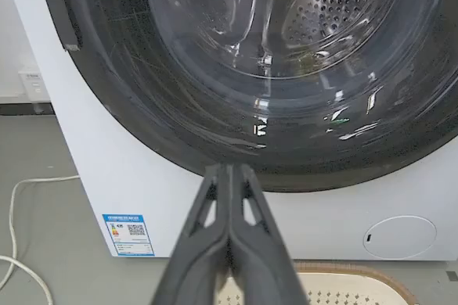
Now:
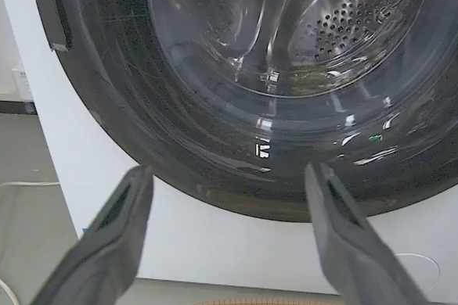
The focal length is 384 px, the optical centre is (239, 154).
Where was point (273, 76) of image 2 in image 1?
[267, 59]
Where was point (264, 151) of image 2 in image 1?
[261, 130]
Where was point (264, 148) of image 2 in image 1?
[261, 127]
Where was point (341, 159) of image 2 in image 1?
[329, 134]
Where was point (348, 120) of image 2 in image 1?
[337, 95]
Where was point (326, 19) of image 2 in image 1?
[317, 1]
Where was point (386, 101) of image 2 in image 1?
[371, 76]
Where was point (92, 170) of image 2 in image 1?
[108, 158]
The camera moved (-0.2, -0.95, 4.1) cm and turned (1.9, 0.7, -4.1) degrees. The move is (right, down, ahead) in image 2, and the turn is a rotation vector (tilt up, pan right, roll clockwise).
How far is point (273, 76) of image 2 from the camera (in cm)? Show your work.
In image 1: (267, 59)
Lens distortion: small
With the camera's turn undone = (267, 59) rotated by (-1.9, -0.7, 4.1) degrees = (268, 75)
Shift in x = 268 - 273 = -5 px, too small to triangulate
Depth ≈ 44.9 cm
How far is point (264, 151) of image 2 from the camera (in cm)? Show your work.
In image 1: (261, 130)
Lens distortion: small
With the camera's turn undone = (261, 130) rotated by (-1.9, -0.7, 4.1) degrees = (257, 144)
Shift in x = 257 - 264 = -7 px, too small to triangulate
Depth ≈ 44.2 cm
